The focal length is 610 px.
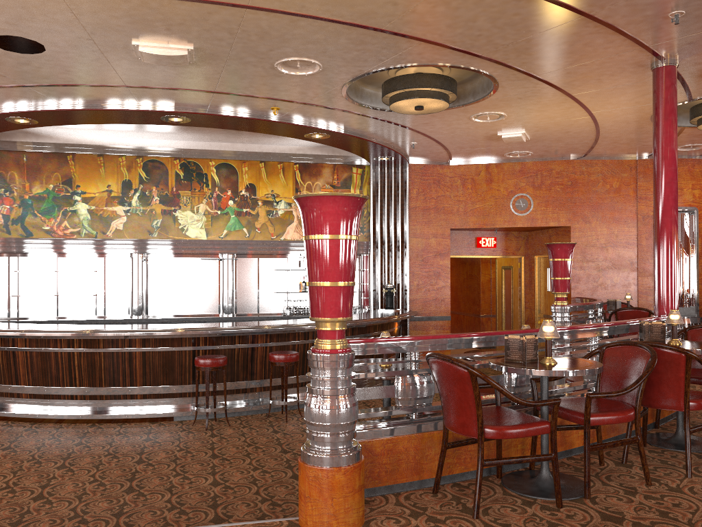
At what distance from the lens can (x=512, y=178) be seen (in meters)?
10.4

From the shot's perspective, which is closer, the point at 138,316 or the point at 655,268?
the point at 655,268

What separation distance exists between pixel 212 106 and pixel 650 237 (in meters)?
7.34

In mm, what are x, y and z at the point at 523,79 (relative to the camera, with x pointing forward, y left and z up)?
(6153, -1745, 1942)

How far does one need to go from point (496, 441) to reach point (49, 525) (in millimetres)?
2939

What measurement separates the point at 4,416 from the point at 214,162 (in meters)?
4.82

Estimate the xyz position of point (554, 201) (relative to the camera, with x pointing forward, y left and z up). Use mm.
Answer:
(10193, -3408, 1182)

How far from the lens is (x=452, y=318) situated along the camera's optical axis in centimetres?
1499

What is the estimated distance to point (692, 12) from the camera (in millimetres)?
4575

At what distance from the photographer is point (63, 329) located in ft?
22.3

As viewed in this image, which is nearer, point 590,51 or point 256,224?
point 590,51

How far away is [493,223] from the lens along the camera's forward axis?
10.4m

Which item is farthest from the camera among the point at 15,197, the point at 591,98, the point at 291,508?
the point at 15,197

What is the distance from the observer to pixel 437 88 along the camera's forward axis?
616cm

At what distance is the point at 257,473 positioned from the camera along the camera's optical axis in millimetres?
5035

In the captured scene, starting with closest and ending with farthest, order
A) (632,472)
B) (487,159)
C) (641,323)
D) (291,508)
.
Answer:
1. (632,472)
2. (291,508)
3. (641,323)
4. (487,159)

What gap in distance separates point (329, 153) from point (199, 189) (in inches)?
88.8

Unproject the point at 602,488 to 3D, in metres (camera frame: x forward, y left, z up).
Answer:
(3.51, -1.45, -1.25)

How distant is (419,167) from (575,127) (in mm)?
2979

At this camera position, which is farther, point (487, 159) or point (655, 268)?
point (487, 159)

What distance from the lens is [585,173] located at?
33.3ft

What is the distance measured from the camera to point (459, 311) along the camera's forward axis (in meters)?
14.6

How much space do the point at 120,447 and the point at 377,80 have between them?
467 centimetres
